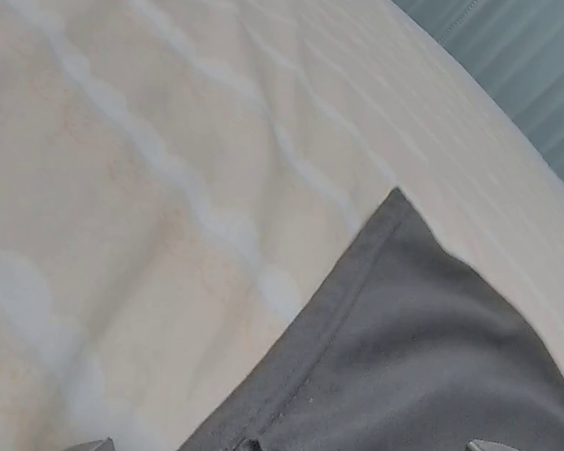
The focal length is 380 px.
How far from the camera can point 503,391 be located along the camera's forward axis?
170mm

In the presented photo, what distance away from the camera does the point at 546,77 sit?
1.218 m

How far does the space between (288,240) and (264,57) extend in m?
0.159

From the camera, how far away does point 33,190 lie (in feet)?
0.365

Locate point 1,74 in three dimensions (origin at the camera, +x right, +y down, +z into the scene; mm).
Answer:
(-112, -63, 128)

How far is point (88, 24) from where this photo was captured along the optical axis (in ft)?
0.581

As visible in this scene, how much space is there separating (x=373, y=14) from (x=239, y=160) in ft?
2.157

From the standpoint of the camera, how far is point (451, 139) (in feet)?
1.368

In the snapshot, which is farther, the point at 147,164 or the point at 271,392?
the point at 147,164

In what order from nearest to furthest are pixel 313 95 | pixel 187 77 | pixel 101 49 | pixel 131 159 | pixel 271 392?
pixel 271 392 → pixel 131 159 → pixel 101 49 → pixel 187 77 → pixel 313 95

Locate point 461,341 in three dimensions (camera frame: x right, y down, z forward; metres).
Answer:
(0.090, 0.057, 0.173)

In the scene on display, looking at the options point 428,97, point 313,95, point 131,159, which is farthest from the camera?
point 428,97

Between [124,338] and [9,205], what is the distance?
0.056 m

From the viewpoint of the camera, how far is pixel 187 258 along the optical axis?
0.129m

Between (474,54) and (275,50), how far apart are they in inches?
55.09

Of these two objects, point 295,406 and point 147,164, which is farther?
point 147,164

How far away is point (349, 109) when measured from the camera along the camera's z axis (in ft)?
0.949

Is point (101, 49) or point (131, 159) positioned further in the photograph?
point (101, 49)

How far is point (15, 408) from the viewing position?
0.074 meters

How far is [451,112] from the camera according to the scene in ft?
1.673

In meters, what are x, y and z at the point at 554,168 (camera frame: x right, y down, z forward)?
(1.086, -0.252, 1.317)

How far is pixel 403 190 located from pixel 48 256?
21.9cm
